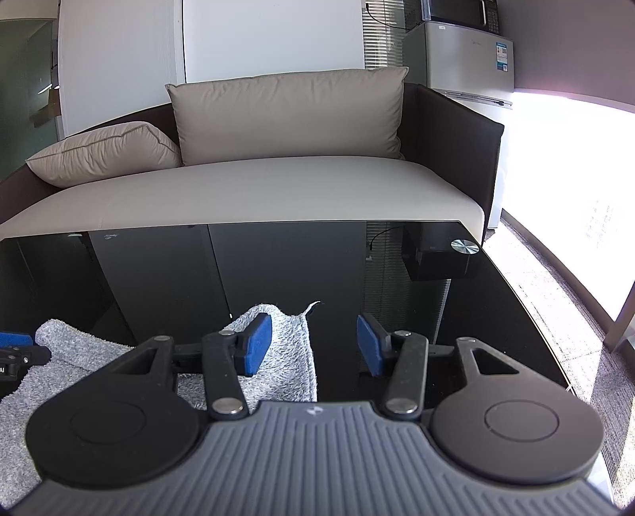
Compute the depth of the fridge near <464, 59> in camera coordinates. Report lengths in centimetres. Round it. Leave out the unit.

98

What depth would a depth sensor at the camera report for pixel <364, 158>? Report lengths in centimetres. Round it. Leave out the unit.

98

Tell me how far into the scene pixel <370, 54> sits, measured from the camera. Report lengths in centimetres. Round it. Leave out the unit.

139

What's the distance from my viewpoint to pixel <166, 182>? Report lengths in centimetres. Round it. Leave out the unit.

87

Can you tell if pixel <174, 145> is closer to the camera than pixel <435, 282>? (yes/no)

No

How far do you reckon pixel <439, 21> is from the fridge near <464, 59>? Report lengths in centimetres. Round it. Leave out the unit.

25

How far is pixel <439, 21> from where the picture was taken? Report lengths in centimetres. Round it. Leave out the unit.

98

At what distance from the camera does pixel <505, 94> appear? Report lengths in centimetres. Round it. Leave out the unit.

103

